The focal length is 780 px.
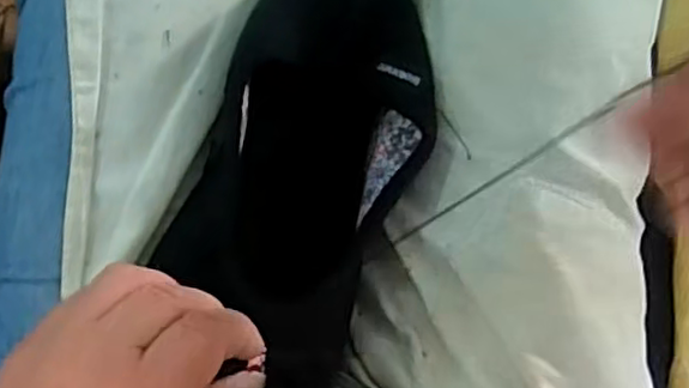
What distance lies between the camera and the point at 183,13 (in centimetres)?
34.4

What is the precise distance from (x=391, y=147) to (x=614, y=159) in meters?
0.102

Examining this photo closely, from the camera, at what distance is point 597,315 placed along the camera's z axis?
369 mm

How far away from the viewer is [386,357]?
0.391 meters

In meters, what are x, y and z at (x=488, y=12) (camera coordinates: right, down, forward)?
(0.063, -0.081, 0.355)

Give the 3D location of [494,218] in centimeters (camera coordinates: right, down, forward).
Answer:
(6.7, 1.1, 35.8)

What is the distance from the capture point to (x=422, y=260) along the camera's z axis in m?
0.375

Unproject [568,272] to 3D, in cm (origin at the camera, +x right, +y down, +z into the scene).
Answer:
(10.1, 3.6, 36.0)

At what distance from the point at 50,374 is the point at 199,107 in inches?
5.44

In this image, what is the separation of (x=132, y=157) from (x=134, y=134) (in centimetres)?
1.0

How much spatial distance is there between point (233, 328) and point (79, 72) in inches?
5.24

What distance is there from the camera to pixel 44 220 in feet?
1.139

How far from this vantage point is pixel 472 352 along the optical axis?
366mm

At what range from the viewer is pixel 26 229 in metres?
0.355

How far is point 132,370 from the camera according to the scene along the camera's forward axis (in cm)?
26.3

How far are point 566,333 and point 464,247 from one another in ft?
0.202

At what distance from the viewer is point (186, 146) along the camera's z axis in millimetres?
350

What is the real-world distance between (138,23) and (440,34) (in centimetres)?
13.7
